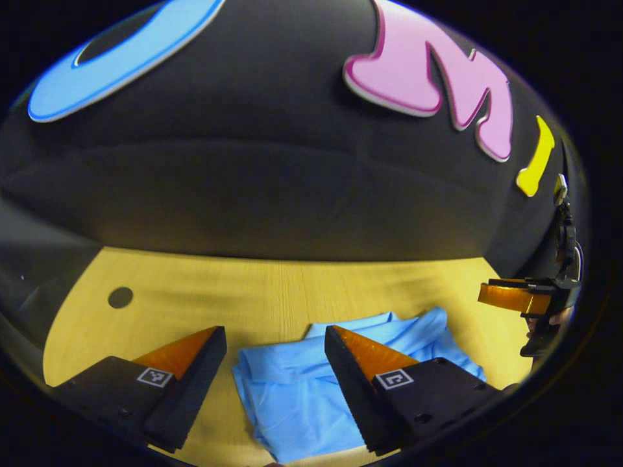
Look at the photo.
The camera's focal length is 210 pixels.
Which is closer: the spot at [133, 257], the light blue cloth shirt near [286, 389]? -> Should be the light blue cloth shirt near [286, 389].
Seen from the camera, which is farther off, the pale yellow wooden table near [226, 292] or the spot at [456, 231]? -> I'd go with the spot at [456, 231].
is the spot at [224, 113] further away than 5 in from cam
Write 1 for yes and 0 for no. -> 1
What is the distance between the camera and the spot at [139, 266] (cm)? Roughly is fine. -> It's about 31 cm away.
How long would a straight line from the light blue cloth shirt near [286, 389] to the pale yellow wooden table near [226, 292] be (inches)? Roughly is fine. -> The distance is about 8 in.
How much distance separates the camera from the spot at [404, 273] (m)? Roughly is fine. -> I'd estimate 0.45 m.
